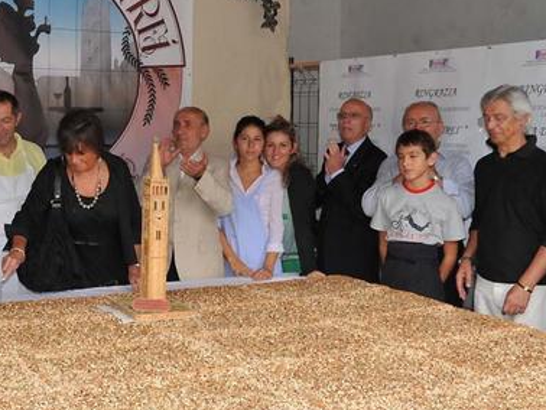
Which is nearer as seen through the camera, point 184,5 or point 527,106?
point 527,106

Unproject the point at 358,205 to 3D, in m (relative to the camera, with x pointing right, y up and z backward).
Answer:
(0.36, 0.00, -3.79)

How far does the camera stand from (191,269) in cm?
355

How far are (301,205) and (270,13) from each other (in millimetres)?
1630

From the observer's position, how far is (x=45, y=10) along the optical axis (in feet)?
14.7

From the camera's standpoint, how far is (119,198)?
2956 mm

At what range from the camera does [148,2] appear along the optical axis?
186 inches

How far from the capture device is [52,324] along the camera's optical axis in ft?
7.11

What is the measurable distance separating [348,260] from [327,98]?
1.60 metres

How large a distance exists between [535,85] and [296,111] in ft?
6.43

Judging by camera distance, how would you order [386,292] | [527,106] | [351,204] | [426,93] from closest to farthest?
1. [386,292]
2. [527,106]
3. [351,204]
4. [426,93]

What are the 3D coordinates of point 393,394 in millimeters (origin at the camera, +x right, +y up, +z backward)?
(221, -349, -1638)

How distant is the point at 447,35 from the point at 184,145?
8.72ft

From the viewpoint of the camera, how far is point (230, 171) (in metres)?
3.69

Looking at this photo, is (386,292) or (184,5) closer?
(386,292)

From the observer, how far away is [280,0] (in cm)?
516

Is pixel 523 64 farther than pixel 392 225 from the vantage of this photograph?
Yes

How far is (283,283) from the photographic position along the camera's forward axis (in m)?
2.87

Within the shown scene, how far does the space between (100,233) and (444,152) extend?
1.91 meters

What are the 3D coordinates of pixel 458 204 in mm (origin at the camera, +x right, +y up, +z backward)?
(769, 2, -3758)

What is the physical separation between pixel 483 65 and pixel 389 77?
24.7 inches

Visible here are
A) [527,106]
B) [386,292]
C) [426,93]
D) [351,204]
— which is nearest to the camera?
[386,292]

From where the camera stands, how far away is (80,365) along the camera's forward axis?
1775 mm
